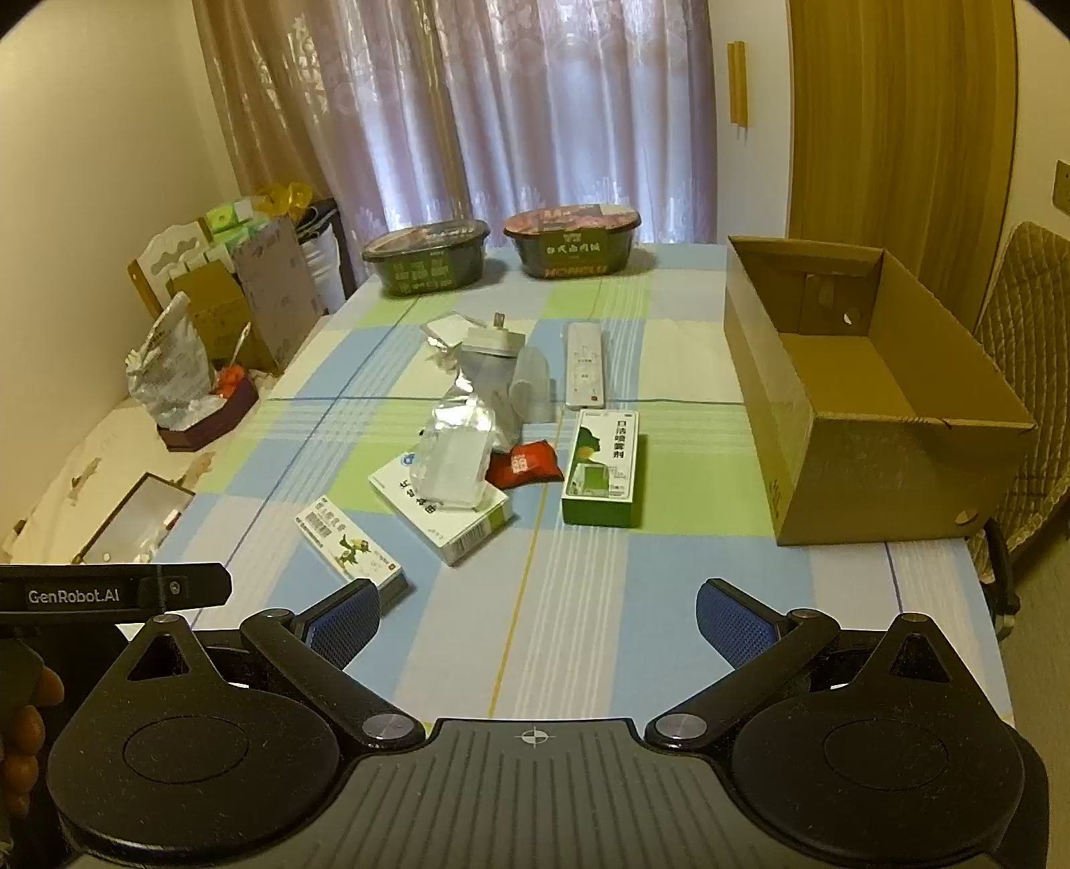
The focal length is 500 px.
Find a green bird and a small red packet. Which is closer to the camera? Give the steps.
Green bird: at (350, 549), depth ≈ 38.3 cm
Small red packet: at (524, 462), depth ≈ 44.9 cm
Depths: 38.3 < 44.9
Closer: green bird
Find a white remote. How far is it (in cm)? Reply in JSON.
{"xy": [584, 367], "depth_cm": 55.1}
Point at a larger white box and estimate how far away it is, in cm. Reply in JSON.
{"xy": [447, 515], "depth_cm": 40.3}
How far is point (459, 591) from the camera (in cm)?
37.4
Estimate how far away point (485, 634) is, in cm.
34.6
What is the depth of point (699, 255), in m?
0.777
